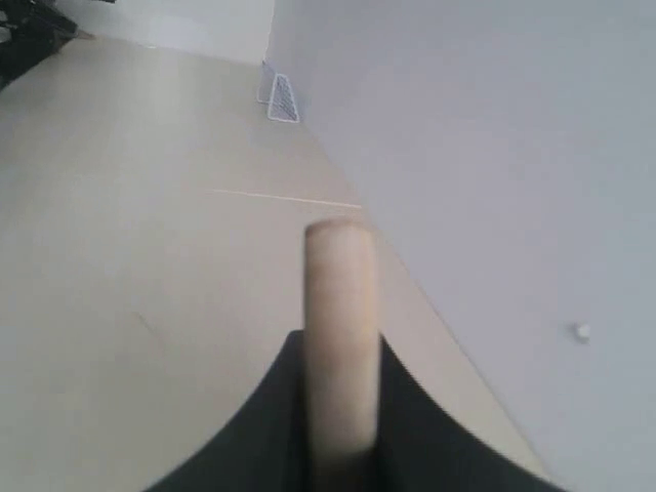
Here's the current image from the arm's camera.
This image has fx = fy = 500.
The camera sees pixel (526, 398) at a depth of 482 millimetres.
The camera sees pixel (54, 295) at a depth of 522 millimetres.
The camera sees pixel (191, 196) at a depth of 808 millimetres.
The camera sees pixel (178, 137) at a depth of 1046 millimetres.
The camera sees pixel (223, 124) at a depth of 1208 millimetres.
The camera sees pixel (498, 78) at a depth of 581 millimetres.
